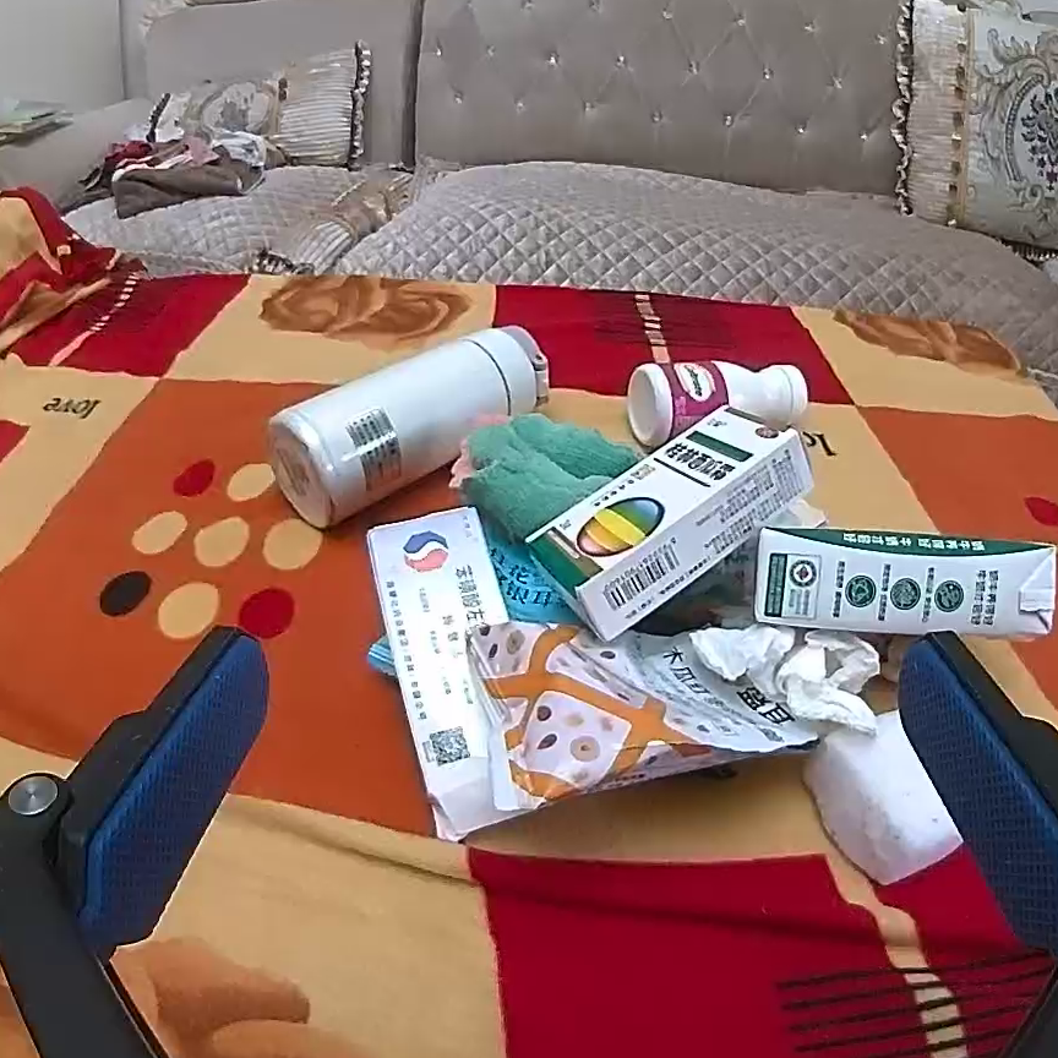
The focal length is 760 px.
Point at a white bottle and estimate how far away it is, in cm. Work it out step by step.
Pixel: (399, 436)
Edges: (383, 367), (438, 470)
Apparent span = sqrt((438 - 383)**2 + (470 - 367)**2) = 117 px
Real span ~ 6.1 cm
Depth = focal length * real span / apparent span = 760 * 6.1 / 117 = 39.6 cm
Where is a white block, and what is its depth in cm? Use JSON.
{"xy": [883, 797], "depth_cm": 21.6}
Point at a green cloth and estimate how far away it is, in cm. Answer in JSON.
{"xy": [540, 473], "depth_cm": 32.4}
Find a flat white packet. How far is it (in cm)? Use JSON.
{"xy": [436, 650], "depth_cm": 25.9}
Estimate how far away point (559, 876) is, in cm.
22.0
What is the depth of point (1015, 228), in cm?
137.0
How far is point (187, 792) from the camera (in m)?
0.08
